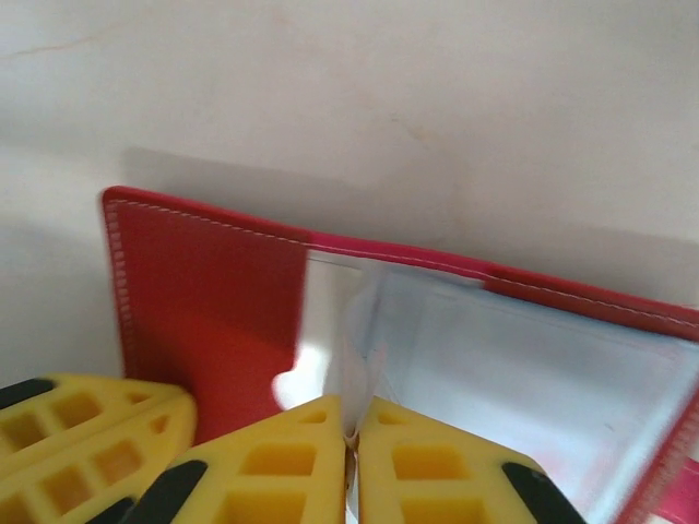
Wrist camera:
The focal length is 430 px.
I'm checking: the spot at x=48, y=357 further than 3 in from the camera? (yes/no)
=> Yes
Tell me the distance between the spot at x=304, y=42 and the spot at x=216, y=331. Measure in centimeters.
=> 8.3 cm
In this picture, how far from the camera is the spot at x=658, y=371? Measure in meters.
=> 0.107 m
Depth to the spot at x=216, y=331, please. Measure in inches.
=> 5.0 in
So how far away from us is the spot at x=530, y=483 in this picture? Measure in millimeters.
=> 58 mm
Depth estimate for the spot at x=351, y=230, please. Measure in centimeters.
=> 11.9 cm
